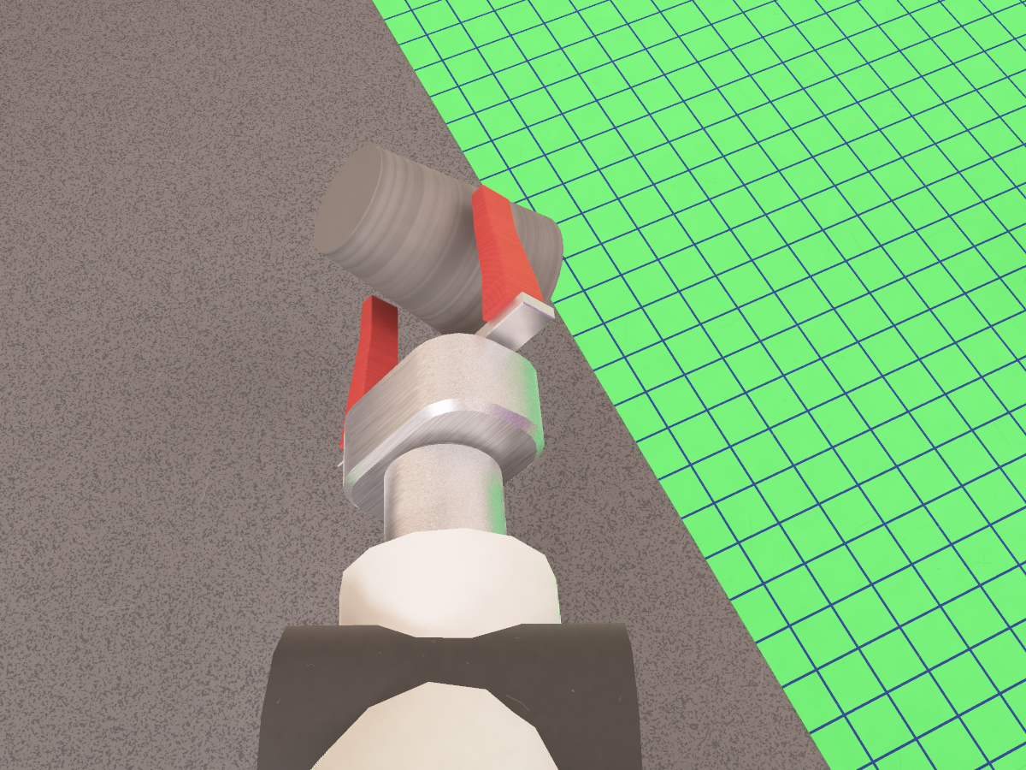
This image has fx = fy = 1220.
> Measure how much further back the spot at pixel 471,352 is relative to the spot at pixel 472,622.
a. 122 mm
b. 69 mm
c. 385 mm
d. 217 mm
b
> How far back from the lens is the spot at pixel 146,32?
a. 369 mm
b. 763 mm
b
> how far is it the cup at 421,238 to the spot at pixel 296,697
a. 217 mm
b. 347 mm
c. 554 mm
a
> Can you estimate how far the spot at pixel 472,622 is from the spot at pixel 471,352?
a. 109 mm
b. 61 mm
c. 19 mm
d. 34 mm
a
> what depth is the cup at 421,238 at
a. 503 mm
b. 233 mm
a
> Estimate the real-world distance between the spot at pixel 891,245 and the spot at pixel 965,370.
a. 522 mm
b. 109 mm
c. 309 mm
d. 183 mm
d
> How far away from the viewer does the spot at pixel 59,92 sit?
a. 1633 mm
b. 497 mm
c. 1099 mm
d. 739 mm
d
